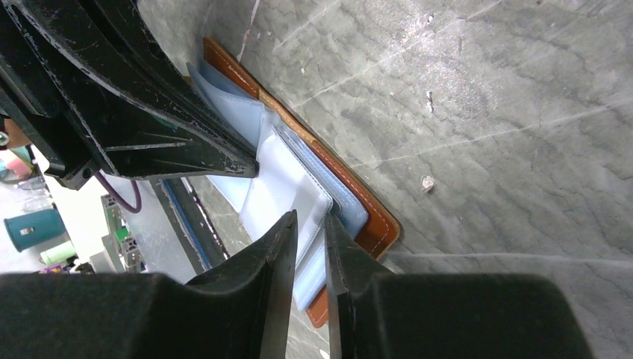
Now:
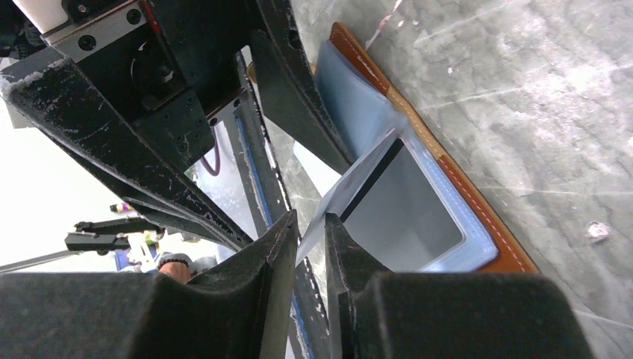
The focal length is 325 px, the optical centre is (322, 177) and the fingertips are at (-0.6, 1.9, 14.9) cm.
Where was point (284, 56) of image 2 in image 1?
[150, 66]
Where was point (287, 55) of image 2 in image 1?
[153, 65]
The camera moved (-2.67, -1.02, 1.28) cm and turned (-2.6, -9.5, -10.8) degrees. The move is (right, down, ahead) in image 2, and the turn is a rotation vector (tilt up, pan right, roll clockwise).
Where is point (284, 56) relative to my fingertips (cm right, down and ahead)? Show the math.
Match in image 1: (150, 66)
Lens distortion: small
Without the rotation = (150, 66) rotated by (2.6, 9.5, 10.8) degrees = (235, 33)
Disparity in x = 235 - 284 = -49 px
Pixels from centre = 235 - 322 = -87 px
Depth = (focal length · move right - pixels from centre · move ahead) / disparity = (325 · (-2.67) - (-87) · 1.28) / (-49) = (-867.75 - (-111.36)) / (-49) = -756.39 / (-49) = 15.4 cm
Right of the camera = (x - centre x) · depth / focal length = (284 - 322) · 15.4 / 325 = -1.8 cm
Down from the camera = (y - centre y) · depth / focal length = (56 - 177) · 15.4 / 325 = -5.7 cm
Offset = (right, down, depth) - fingertips = (-1.8, -5.7, 15.4) - (-0.6, 1.9, 14.9) = (-1.2, -7.6, 0.5) cm
Between the fingers? no
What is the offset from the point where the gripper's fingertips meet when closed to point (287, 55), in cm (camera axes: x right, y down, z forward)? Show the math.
Match in image 1: (153, 65)
Lens distortion: small
Without the rotation = (153, 65) rotated by (2.6, 9.5, 10.8) degrees = (237, 32)
Disparity in x = 237 - 287 = -50 px
Pixels from centre = 237 - 322 = -85 px
Depth = (focal length · move right - pixels from centre · move ahead) / disparity = (325 · (-2.67) - (-85) · 1.28) / (-50) = (-867.75 - (-108.8)) / (-50) = -758.95 / (-50) = 15.2 cm
Right of the camera = (x - centre x) · depth / focal length = (287 - 322) · 15.2 / 325 = -1.6 cm
Down from the camera = (y - centre y) · depth / focal length = (55 - 177) · 15.2 / 325 = -5.7 cm
Offset = (right, down, depth) - fingertips = (-1.6, -5.7, 15.2) - (-0.6, 1.9, 14.9) = (-1.0, -7.6, 0.3) cm
Between the fingers? no
